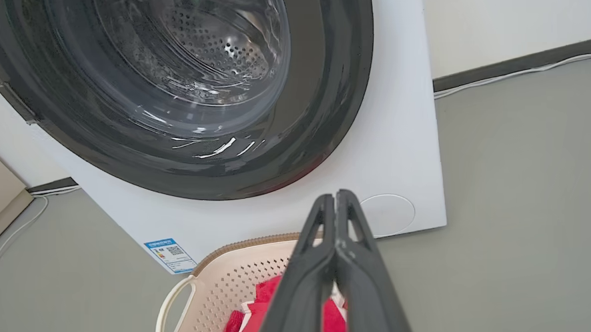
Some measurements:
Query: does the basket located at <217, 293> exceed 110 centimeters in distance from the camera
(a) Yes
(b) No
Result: (b) No
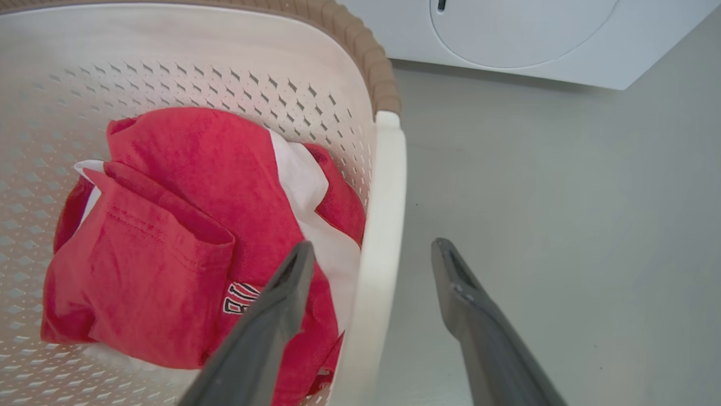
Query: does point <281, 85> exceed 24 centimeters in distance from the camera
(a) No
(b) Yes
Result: (a) No
